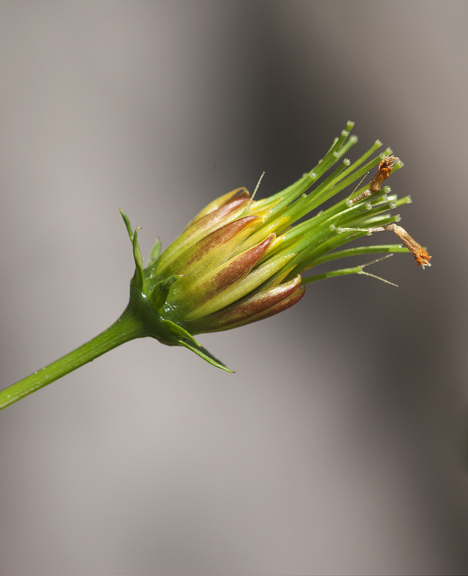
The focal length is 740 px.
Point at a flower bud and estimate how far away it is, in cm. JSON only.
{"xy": [260, 248], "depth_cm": 4.5}
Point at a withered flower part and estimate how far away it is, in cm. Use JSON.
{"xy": [408, 244], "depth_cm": 4.7}
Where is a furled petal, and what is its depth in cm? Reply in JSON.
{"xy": [214, 284], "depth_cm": 4.5}
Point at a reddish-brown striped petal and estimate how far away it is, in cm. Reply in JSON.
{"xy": [249, 308], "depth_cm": 4.6}
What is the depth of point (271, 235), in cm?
4.6
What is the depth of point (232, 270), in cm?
4.5
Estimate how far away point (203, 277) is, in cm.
4.5
